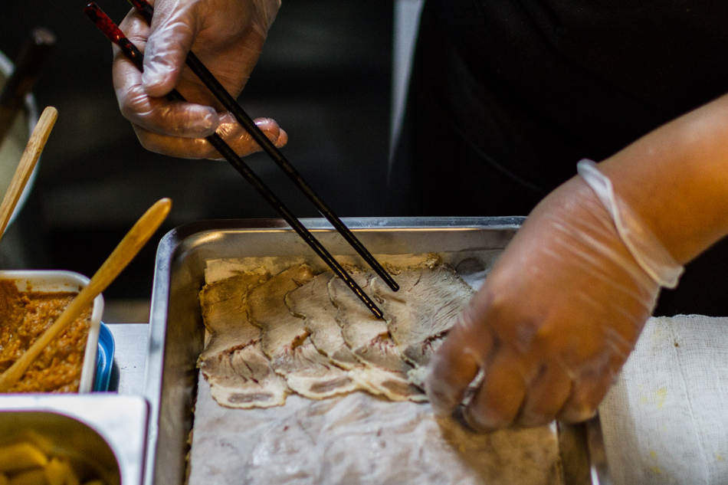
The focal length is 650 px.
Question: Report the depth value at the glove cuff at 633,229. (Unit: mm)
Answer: 308 millimetres

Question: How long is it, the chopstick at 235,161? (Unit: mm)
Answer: 238 millimetres

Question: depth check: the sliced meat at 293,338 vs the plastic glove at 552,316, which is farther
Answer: The sliced meat

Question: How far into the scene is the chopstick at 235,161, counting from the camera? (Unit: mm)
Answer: 360 millimetres

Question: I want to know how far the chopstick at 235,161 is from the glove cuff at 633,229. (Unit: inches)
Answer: 8.2 inches

